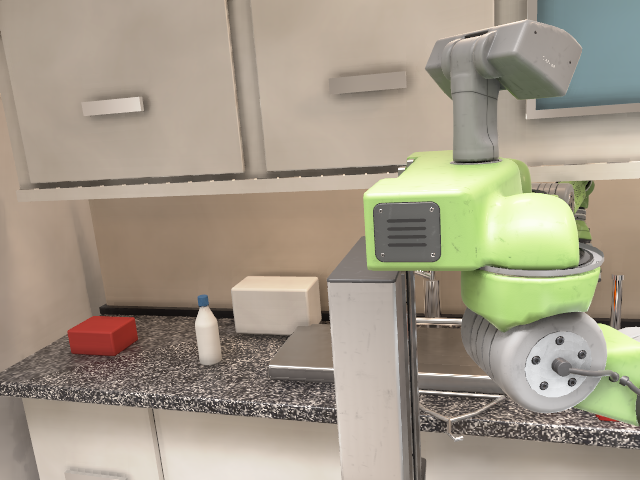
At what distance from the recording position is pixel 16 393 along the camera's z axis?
1661mm

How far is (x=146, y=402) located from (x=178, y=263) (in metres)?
0.683

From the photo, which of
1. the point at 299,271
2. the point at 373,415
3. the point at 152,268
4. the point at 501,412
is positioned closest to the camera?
the point at 373,415

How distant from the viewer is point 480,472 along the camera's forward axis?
1.433 m

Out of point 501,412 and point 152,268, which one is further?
point 152,268

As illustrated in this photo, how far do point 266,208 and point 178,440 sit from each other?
32.74 inches

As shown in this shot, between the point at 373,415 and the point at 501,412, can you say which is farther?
the point at 501,412

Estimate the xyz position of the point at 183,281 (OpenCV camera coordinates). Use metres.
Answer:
(-0.541, 0.165, 2.115)

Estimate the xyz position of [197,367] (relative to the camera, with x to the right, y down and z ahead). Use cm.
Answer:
(-38.4, 39.9, 167.0)

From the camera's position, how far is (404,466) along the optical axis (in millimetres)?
741

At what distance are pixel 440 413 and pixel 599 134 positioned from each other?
0.793 m

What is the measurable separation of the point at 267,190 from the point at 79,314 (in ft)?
3.844

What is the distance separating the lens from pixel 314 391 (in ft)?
4.821

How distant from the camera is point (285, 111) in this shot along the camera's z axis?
1489 millimetres

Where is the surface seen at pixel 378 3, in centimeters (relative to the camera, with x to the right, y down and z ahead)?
(14.9, -60.3, 135.9)

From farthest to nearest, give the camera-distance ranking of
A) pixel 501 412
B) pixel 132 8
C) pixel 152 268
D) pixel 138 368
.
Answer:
pixel 152 268
pixel 138 368
pixel 132 8
pixel 501 412

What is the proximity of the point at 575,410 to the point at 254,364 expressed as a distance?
0.902m

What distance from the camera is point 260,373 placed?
1.598 m

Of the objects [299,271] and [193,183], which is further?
[299,271]

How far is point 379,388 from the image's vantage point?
71.0 cm

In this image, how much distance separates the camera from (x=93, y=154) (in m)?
1.684

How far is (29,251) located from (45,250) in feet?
0.254

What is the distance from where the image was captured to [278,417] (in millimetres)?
1428
